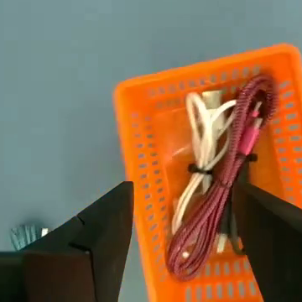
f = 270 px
finger alignment to the orange tray near [140, 126]: left by 3 centimeters / up by 0 centimeters
the orange tray near [140, 126] distance along gripper axis: 9 centimeters
